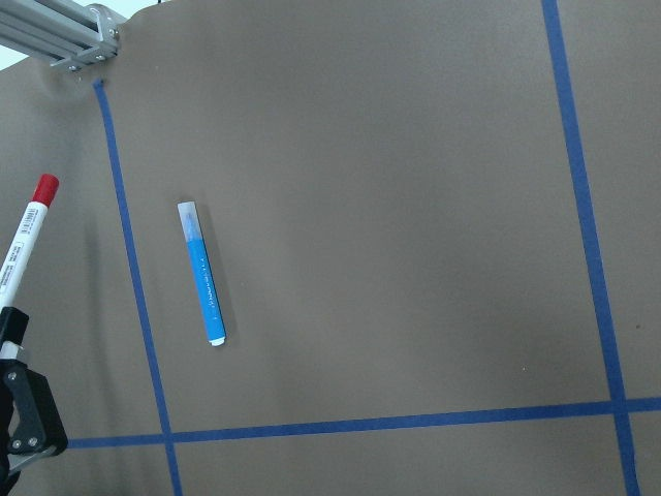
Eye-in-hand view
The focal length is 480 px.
Operator: Say the depth of pixel (639, 466).
A. 1523 millimetres B. 346 millimetres C. 165 millimetres D. 726 millimetres
Robot: B. 346 millimetres
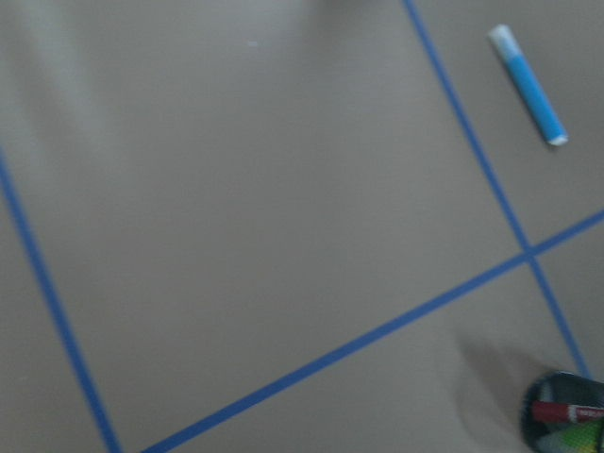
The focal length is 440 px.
Operator: Say the depth of pixel (262, 41).
A. 604 millimetres B. 406 millimetres
Robot: B. 406 millimetres
